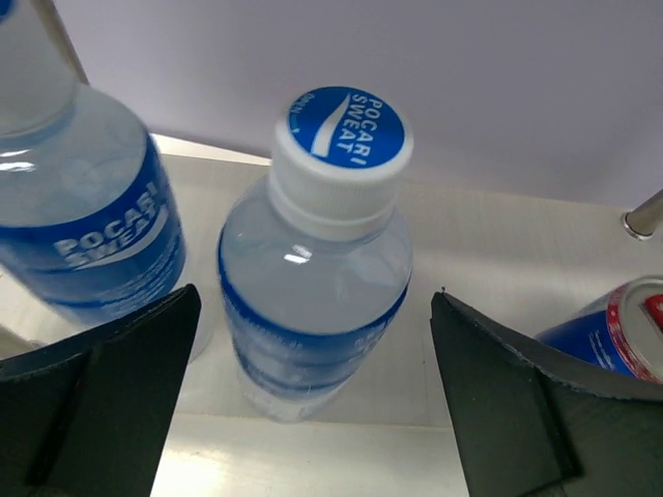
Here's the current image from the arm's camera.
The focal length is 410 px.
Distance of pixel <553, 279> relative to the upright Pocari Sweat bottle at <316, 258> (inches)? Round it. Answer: 11in
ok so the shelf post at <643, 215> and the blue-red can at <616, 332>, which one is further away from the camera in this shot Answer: The shelf post
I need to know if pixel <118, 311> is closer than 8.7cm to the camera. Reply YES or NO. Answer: NO
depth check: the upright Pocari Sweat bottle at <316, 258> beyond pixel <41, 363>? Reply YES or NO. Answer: YES
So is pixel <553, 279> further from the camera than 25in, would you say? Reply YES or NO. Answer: NO
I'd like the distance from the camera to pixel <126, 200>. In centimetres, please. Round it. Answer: 12cm
